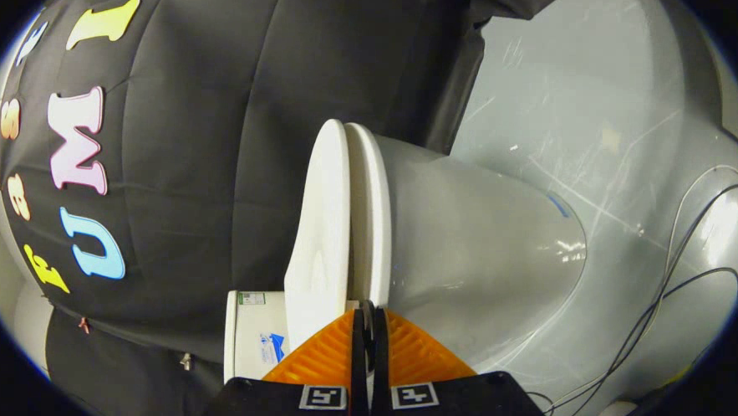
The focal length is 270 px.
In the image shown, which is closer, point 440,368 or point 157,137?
point 440,368

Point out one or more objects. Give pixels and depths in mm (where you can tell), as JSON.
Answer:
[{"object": "tank", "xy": [262, 329], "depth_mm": 407}, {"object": "black cloth wall", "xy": [228, 140], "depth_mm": 606}, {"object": "glossy grey floor", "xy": [579, 106], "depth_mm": 333}, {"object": "seat", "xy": [370, 215]}, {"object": "grey-white bowl", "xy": [479, 249]}]

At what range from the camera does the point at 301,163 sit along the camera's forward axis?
697mm

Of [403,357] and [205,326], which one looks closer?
[403,357]

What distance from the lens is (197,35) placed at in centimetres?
43.2

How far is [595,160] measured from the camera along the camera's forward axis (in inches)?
12.06

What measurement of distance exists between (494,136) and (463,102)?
0.653ft

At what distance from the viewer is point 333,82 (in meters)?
0.611

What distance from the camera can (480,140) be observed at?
59.8 cm

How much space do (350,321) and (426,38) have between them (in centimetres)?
78.5

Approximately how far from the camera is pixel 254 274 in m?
0.828

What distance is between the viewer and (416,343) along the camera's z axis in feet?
0.330

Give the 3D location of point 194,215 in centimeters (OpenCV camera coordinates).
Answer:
(-49.9, 2.8, 67.1)

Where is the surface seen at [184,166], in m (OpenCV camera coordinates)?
(-0.487, -0.120, 0.598)

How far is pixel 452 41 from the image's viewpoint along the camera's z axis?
62.6 centimetres

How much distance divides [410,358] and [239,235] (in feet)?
2.513

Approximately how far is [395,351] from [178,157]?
734 millimetres

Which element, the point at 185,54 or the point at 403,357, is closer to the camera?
the point at 403,357
